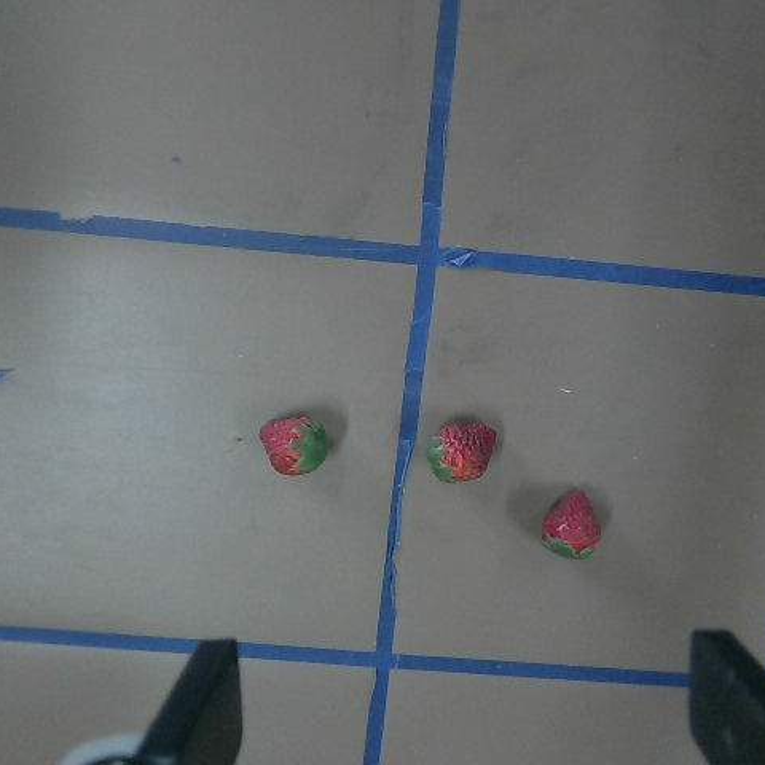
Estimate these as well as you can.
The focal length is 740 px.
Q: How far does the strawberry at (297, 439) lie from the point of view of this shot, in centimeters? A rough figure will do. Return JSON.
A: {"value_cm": 38}
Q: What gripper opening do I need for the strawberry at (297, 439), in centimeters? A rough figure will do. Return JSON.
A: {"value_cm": 3}
